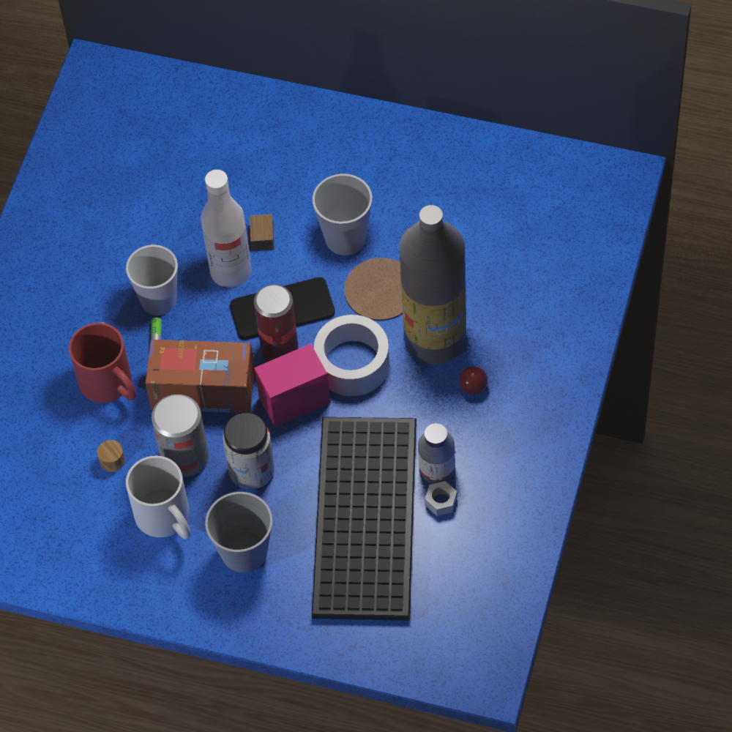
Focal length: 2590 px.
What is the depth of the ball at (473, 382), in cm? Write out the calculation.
True size ≈ 3.8 cm
Opposite edges: (473, 366), (473, 394)
Size in the image = 394 − 366 = 28 px
Depth = focal length × true size ÷ size in the image = 2590 × 3.8 ÷ 28 = 351.5 cm
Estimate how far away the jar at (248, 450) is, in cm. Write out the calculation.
True size ≈ 6.1 cm
Opposite edges: (226, 454), (270, 447)
Size in the image = √((270 − 226)² + (454 − 447)²) = 45 px
Depth = focal length × true size ÷ size in the image = 2590 × 6.1 ÷ 45 = 351.1 cm
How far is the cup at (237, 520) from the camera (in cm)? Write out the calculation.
True size ≈ 10.4 cm
Opposite edges: (223, 495), (262, 562)
Size in the image = √((262 − 223)² + (562 − 495)²) = 78 px
Depth = focal length × true size ÷ size in the image = 2590 × 10.4 ÷ 78 = 345.3 cm
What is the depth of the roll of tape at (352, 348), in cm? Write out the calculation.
True size ≈ 11.4 cm
Opposite edges: (340, 316), (368, 391)
Size in the image = √((368 − 340)² + (391 − 316)²) = 80 px
Depth = focal length × true size ÷ size in the image = 2590 × 11.4 ÷ 80 = 369.1 cm
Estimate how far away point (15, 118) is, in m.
4.95
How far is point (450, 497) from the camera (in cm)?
349.6
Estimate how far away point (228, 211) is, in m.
3.56
